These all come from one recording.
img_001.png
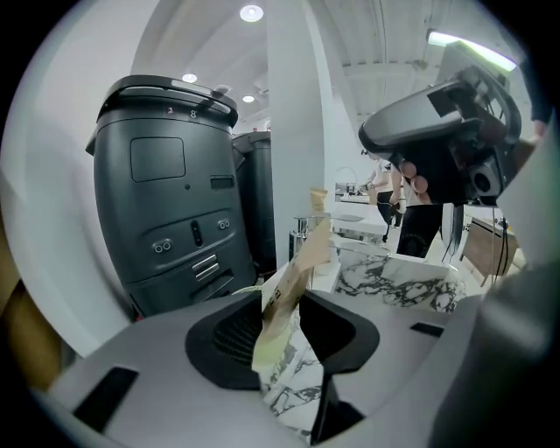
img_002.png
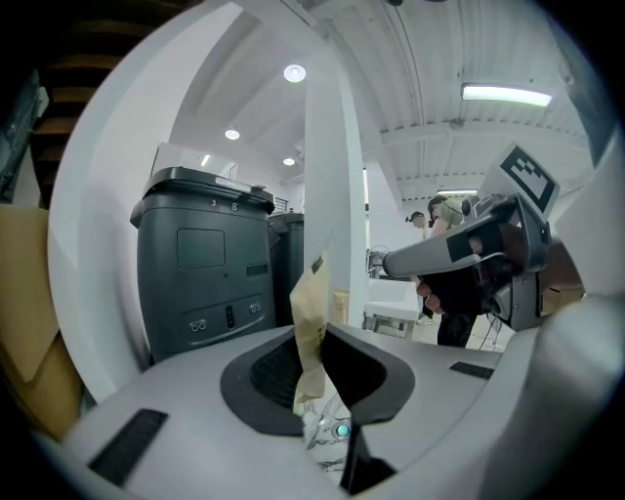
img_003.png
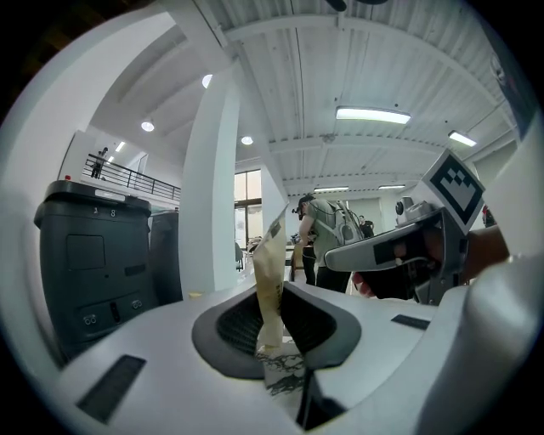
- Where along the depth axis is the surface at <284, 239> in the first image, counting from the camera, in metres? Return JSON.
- {"answer_m": 0.642}
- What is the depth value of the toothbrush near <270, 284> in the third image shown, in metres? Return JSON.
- {"answer_m": 0.088}
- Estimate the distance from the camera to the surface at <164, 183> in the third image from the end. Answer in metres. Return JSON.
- {"answer_m": 0.293}
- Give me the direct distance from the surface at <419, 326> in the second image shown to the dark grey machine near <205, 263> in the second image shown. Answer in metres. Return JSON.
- {"answer_m": 2.476}
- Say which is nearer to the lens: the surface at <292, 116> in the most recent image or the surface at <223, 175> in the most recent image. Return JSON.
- {"answer": "surface at <223, 175> in the most recent image"}
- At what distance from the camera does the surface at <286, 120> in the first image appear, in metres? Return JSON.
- {"answer_m": 0.455}
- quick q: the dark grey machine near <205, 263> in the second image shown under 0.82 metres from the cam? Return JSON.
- {"answer": true}
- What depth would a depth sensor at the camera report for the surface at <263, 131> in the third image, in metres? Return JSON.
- {"answer_m": 1.800}
